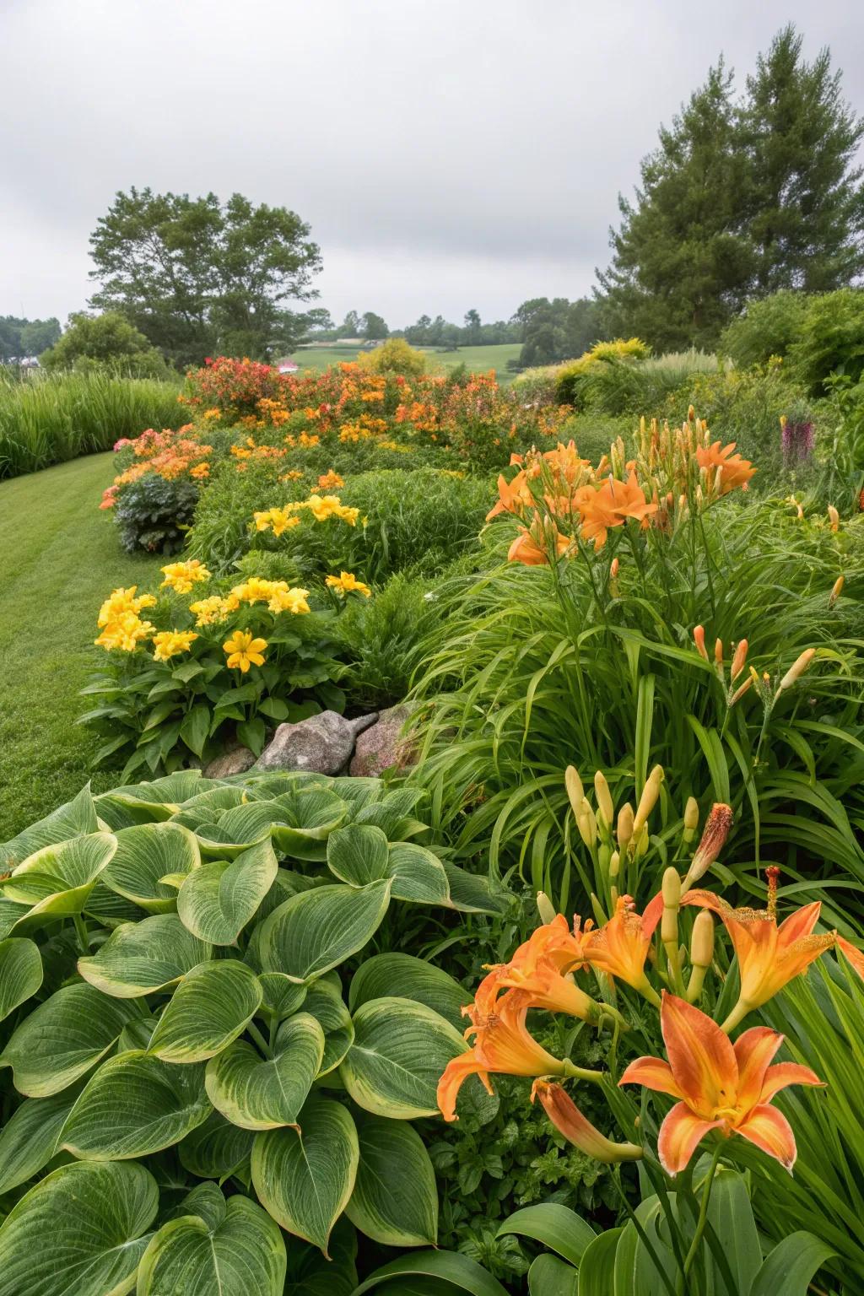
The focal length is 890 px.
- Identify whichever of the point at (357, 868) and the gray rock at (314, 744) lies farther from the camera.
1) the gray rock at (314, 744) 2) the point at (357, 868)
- 1)
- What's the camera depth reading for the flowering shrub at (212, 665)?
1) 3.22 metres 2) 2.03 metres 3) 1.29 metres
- 2)
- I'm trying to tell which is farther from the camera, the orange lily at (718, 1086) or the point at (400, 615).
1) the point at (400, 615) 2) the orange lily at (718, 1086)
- 1)
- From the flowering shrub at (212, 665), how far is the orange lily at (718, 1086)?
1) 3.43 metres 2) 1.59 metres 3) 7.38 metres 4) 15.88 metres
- 2)
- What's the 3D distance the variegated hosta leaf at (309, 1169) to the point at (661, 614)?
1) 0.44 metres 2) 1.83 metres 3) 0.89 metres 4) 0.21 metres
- 3)
